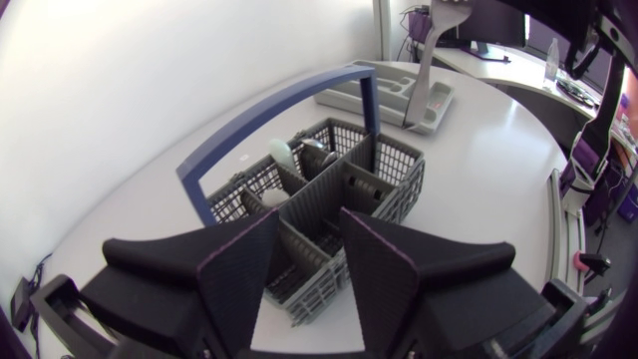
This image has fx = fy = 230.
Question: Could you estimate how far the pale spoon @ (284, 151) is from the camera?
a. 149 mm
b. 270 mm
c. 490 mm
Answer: b. 270 mm

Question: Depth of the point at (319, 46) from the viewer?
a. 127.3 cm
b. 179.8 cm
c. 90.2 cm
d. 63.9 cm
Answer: c. 90.2 cm

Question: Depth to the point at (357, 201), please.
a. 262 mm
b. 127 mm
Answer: a. 262 mm

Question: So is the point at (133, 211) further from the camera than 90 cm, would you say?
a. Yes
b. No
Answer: b. No

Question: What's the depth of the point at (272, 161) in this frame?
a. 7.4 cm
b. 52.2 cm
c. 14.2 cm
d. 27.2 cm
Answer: d. 27.2 cm

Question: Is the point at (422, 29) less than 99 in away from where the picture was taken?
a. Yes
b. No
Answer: a. Yes

